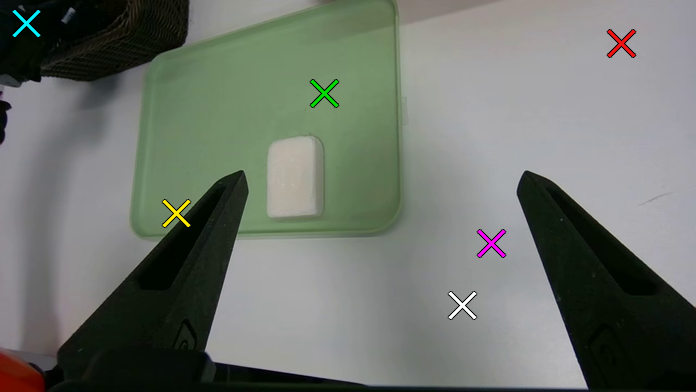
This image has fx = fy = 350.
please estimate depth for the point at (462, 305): Approx. 0.313 meters.
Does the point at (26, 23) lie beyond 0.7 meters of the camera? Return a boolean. False
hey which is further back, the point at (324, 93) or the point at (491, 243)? The point at (324, 93).
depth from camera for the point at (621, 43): Approx. 0.300 meters.
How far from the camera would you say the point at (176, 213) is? Approx. 0.463 meters.
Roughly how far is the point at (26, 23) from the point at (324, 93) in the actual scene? Approx. 0.336 meters.
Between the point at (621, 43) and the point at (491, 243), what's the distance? Approx. 0.204 meters.
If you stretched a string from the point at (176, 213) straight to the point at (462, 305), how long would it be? Approx. 0.369 meters.
